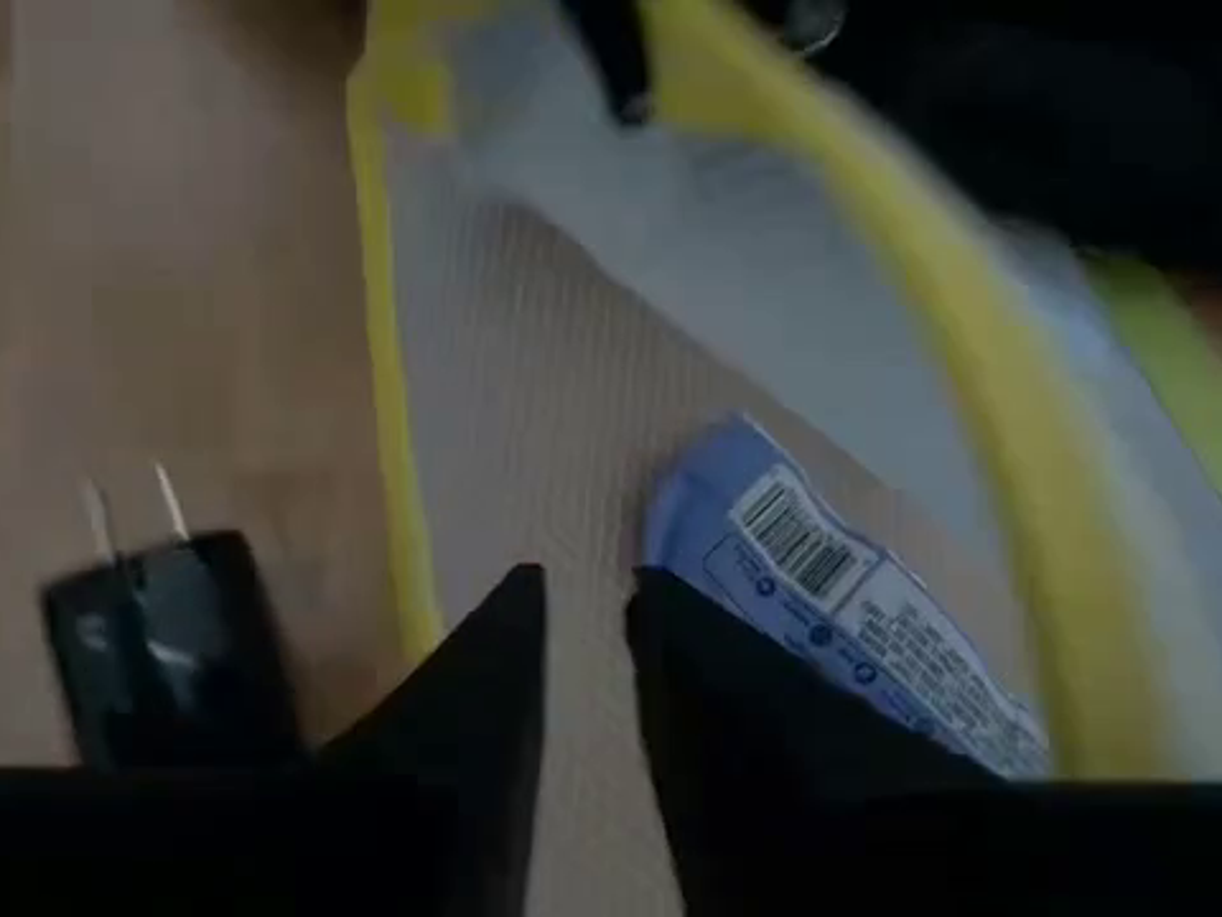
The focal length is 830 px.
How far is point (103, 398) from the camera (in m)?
0.16
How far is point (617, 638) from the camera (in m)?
0.17
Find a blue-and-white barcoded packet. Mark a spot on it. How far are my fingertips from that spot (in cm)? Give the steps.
Where the fingertips would meet: at (586, 603), depth ≈ 10.9 cm
Blue-and-white barcoded packet: at (744, 533), depth ≈ 17.7 cm
Ahead = object depth - fingertip depth = 17.7 - 10.9 = 6.8 cm
Right of the fingertips ≈ 4.1 cm
Down from the fingertips ≈ -0.3 cm
Straight-line distance = √(ahead² + right² + down²) = √(6.8² + 4.1² + (-0.3)²) = 7.9 cm
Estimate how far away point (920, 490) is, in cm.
18.9
